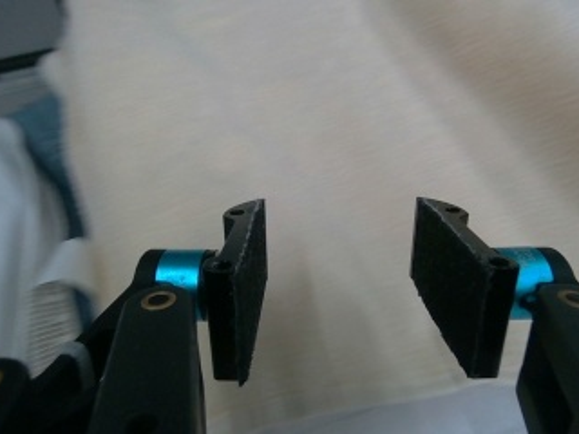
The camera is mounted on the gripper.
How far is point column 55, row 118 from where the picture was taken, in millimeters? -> I'd say 327 millimeters.
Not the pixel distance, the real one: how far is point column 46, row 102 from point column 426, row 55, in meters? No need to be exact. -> Around 0.31 meters, point to point.
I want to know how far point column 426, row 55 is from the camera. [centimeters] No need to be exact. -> Maybe 22 centimeters.
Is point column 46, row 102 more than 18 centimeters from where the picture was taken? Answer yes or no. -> yes
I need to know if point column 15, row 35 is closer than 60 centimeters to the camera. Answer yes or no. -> no
